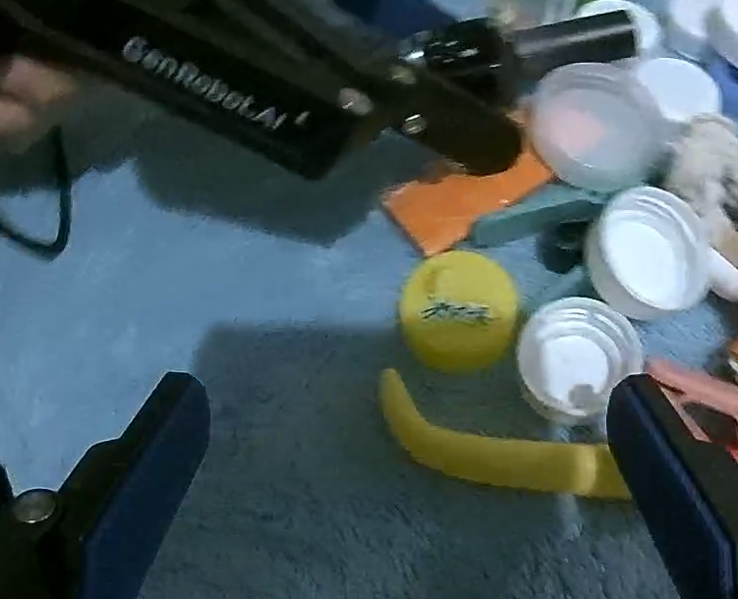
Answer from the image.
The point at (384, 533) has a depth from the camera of 0.13 m.
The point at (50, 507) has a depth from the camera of 0.07 m.
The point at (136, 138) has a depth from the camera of 0.21 m.
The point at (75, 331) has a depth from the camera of 0.17 m.
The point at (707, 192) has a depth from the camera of 0.13 m.
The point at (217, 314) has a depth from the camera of 0.17 m.
